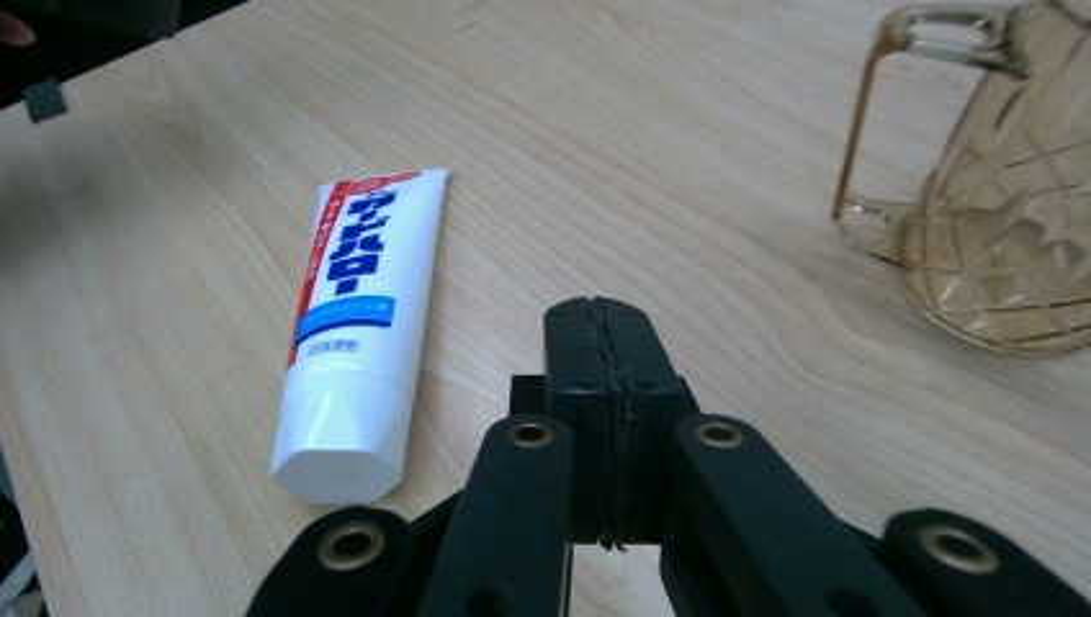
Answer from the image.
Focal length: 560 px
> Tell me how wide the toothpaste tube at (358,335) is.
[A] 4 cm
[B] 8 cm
A
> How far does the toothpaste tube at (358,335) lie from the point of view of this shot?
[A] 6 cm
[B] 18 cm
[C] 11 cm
B
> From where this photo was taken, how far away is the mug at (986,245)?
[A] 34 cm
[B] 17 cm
B
